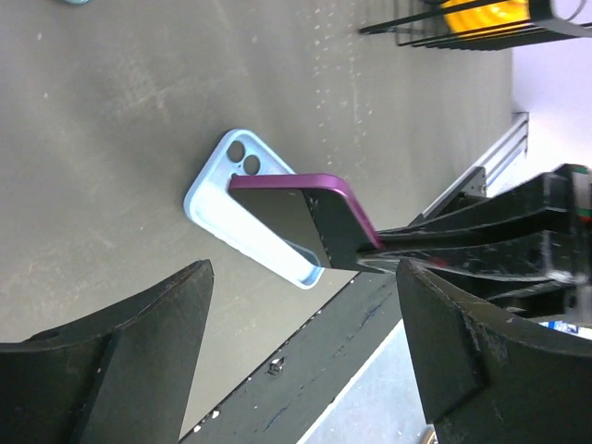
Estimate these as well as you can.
distance left right from fingers to the phone?
Right: 0.2 inches
Along the approach direction, how far must the gripper still advance to reach the phone?
~2.0 inches
